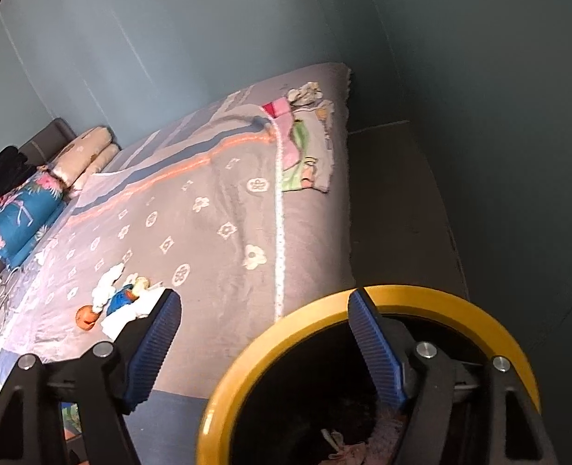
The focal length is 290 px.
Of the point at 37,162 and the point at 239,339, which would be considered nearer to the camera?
the point at 239,339

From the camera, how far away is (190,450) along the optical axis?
0.240 m

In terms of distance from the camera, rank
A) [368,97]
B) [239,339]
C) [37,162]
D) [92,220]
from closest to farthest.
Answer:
1. [239,339]
2. [92,220]
3. [368,97]
4. [37,162]

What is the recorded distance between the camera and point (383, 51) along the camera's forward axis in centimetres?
123.7

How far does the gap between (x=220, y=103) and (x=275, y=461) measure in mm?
1623

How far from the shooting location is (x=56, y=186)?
136.1 cm

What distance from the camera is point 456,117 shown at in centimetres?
58.6

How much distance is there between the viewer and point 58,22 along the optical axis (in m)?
1.195

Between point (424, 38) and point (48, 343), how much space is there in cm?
129.4

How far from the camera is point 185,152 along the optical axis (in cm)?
87.9

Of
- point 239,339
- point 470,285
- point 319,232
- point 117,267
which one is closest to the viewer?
point 239,339

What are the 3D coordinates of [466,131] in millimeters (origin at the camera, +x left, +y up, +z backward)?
(-425, 225, -535)

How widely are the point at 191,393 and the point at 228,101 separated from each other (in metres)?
1.470

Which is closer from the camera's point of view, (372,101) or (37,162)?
(372,101)

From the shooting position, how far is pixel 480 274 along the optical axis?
1.957ft

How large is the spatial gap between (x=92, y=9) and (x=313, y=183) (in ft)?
6.808

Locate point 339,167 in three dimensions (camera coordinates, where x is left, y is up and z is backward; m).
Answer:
(-0.123, 0.147, -0.632)

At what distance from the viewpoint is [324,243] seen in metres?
0.484

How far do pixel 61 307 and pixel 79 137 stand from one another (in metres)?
1.769

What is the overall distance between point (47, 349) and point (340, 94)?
4.316 feet

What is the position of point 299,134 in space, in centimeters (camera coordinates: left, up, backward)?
(-3.5, 24.7, -68.9)

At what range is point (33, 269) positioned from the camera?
3.190 feet

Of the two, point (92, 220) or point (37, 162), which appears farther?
point (37, 162)
